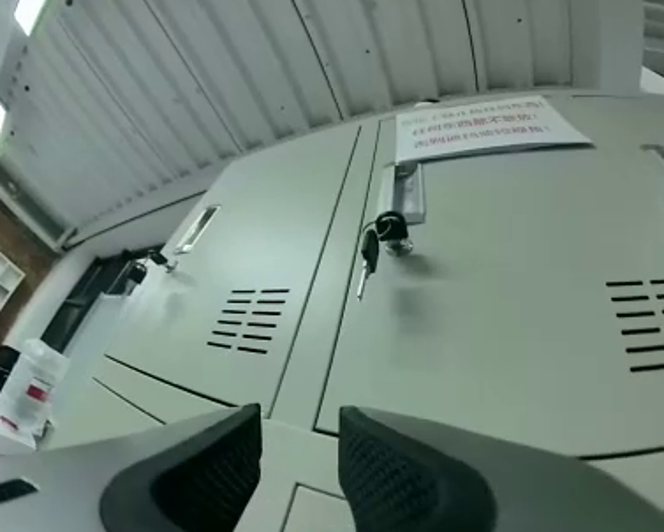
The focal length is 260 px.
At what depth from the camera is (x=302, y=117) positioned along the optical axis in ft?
4.81

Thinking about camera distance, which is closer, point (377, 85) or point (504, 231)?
point (504, 231)

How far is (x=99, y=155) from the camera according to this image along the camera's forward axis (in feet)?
5.98

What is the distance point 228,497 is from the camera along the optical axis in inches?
2.70

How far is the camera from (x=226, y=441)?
0.239 ft

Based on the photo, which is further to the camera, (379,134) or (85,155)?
(85,155)

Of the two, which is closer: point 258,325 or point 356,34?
point 258,325

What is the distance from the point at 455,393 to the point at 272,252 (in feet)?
0.68

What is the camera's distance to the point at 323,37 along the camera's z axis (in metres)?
1.11

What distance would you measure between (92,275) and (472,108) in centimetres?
399.1

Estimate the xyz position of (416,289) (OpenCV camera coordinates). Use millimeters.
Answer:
(61, 17, 189)

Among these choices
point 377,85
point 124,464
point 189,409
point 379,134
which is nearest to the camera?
point 124,464

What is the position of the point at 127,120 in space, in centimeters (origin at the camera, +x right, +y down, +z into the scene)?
(-153.1, -115.2, 154.3)

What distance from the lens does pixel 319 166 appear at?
37.0 centimetres

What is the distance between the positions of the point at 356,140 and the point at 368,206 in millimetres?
183

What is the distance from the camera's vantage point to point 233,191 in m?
0.42

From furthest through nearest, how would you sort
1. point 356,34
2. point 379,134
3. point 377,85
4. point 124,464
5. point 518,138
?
point 377,85, point 356,34, point 379,134, point 518,138, point 124,464

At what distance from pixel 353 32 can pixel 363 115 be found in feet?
1.45

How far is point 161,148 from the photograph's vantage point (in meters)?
1.73

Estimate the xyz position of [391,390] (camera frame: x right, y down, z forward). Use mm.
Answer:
(37, 73, 149)

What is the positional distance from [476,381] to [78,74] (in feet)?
8.83

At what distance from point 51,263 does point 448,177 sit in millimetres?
4934

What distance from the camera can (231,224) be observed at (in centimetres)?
34.6
